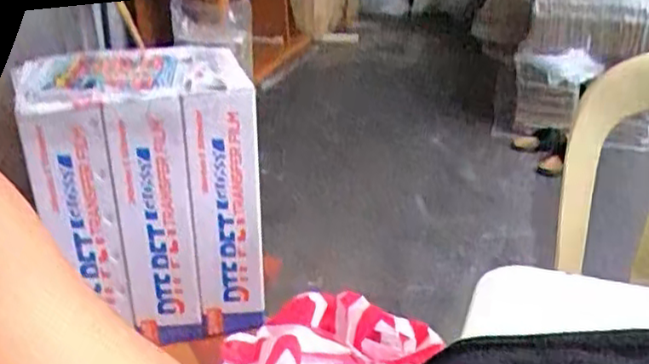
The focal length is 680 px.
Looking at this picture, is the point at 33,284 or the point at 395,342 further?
the point at 395,342

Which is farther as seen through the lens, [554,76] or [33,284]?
[554,76]

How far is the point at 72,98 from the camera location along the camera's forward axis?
135.4 cm

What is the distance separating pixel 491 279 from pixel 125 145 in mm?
949

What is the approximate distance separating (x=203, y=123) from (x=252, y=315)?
1.741 feet

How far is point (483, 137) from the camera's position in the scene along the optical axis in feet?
9.13

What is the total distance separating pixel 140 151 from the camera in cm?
140.9

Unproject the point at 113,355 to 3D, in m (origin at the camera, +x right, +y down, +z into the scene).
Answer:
(-0.090, 0.074, 0.288)

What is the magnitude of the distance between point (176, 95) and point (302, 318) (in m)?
0.56

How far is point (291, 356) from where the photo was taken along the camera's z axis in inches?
47.32

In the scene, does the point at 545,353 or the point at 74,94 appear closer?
the point at 545,353

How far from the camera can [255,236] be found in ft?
5.46

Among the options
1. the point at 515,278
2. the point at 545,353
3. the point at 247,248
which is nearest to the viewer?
the point at 545,353

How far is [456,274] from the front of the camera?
210.6 centimetres

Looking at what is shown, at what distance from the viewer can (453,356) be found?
0.51 m

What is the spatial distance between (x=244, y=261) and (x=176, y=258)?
17.9 centimetres

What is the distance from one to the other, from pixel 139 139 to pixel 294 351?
1.752 ft

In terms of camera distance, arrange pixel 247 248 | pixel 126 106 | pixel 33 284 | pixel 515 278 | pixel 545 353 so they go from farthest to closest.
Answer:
pixel 247 248
pixel 126 106
pixel 515 278
pixel 545 353
pixel 33 284

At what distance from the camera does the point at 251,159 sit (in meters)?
1.54

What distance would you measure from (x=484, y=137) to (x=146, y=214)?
167.2 cm

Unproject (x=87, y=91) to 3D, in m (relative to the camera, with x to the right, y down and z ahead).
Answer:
(-0.479, -0.183, 1.370)

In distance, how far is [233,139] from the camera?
1.47 meters

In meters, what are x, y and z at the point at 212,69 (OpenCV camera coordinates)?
(-0.256, -0.257, 1.546)
